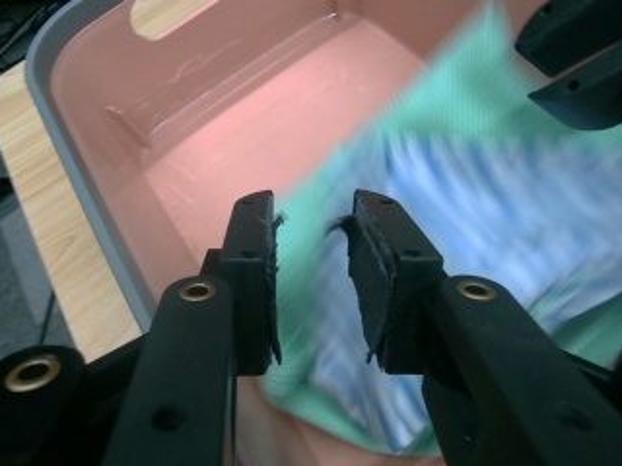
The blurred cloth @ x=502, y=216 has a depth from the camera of 18.9 centimeters.
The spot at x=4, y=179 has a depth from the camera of 112.9 centimeters.
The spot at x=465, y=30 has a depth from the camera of 21.1 centimeters.
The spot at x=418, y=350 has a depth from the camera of 7.9 centimeters.
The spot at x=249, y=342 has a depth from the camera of 8.5 centimeters.
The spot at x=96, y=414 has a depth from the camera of 6.2 centimeters.
